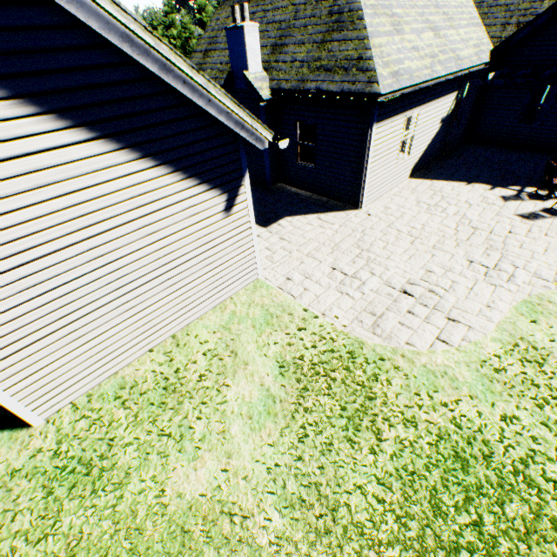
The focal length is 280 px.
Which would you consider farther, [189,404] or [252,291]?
[252,291]

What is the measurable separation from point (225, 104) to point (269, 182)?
7.78 metres

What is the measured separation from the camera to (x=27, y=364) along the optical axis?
13.9 feet

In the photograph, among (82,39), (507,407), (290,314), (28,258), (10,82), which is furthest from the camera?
(290,314)

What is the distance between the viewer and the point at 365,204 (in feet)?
32.3

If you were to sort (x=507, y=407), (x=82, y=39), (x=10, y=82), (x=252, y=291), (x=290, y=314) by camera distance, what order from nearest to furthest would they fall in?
(x=10, y=82) < (x=82, y=39) < (x=507, y=407) < (x=290, y=314) < (x=252, y=291)

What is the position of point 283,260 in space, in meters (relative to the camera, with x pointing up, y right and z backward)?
(0.50, 0.13, -7.85)

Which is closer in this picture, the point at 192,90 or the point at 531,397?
the point at 192,90

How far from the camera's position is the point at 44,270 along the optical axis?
3883mm

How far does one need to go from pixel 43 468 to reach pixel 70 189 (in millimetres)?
4204

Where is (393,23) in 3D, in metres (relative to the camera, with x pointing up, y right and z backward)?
(8.34, 3.78, -9.12)

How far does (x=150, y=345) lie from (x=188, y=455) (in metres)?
2.37

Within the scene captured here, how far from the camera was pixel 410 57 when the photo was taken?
28.9 ft

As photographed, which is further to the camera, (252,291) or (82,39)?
(252,291)

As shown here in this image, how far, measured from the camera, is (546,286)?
641cm

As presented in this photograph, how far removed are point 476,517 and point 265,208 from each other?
30.8 feet

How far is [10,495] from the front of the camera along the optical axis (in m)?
3.99

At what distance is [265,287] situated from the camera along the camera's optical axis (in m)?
7.04

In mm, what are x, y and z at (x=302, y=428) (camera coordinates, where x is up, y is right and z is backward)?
(-2384, 380, -4422)

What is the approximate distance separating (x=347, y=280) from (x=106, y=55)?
19.6 feet

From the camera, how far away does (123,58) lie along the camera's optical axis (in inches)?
139

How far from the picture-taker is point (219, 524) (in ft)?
11.7

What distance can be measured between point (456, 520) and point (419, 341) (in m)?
2.76
